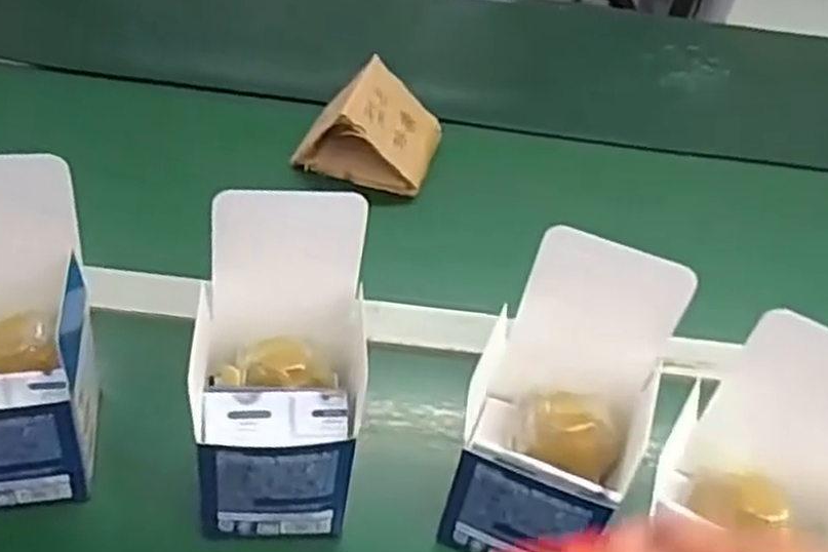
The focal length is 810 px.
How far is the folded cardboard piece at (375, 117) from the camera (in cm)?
71.8
